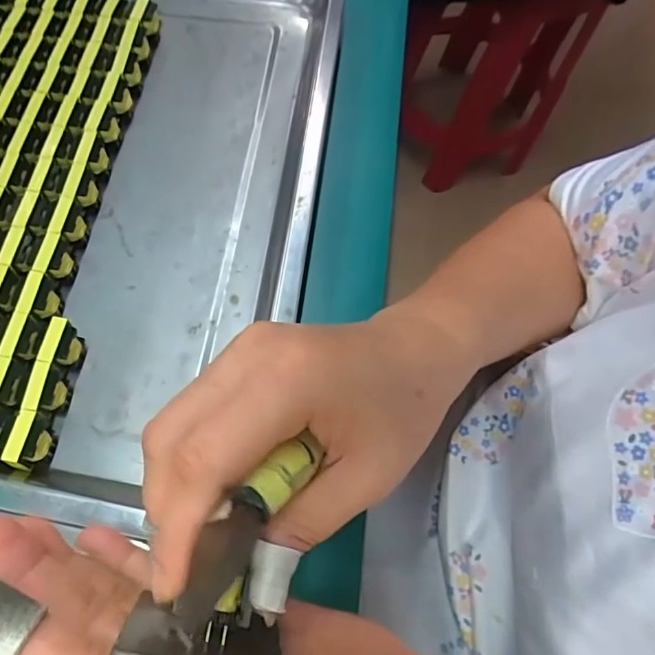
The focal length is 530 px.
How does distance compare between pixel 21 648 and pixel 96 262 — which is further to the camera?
pixel 96 262

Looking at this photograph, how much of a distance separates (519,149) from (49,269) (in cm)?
136.5

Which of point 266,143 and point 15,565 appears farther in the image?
point 266,143

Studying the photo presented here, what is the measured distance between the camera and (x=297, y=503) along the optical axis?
0.571ft

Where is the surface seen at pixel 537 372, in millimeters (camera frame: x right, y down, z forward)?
(104, 22, 303)

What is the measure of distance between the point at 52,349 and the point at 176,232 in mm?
102

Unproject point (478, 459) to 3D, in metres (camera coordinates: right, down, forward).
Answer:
(0.083, 0.076, 0.336)

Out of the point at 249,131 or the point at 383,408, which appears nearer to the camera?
the point at 383,408

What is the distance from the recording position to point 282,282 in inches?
11.09

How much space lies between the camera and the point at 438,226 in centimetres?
155.7

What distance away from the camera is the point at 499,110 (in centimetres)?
129.1

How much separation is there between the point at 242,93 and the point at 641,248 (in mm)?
250

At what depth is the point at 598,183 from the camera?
1.021ft

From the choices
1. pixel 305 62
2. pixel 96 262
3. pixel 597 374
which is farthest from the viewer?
pixel 305 62

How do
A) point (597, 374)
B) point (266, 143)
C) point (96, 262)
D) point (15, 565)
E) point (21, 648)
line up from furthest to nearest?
point (266, 143) → point (96, 262) → point (597, 374) → point (15, 565) → point (21, 648)

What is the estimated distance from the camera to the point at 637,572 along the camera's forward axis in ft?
0.752

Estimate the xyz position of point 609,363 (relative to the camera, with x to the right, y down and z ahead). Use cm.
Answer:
(12.0, 1.5, 26.3)

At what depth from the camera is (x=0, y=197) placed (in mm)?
276

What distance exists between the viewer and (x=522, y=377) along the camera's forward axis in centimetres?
31.5

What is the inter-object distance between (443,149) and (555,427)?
3.930 feet

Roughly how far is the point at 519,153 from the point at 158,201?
4.279 ft

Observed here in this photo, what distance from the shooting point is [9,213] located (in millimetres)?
276

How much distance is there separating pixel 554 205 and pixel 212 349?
219 millimetres
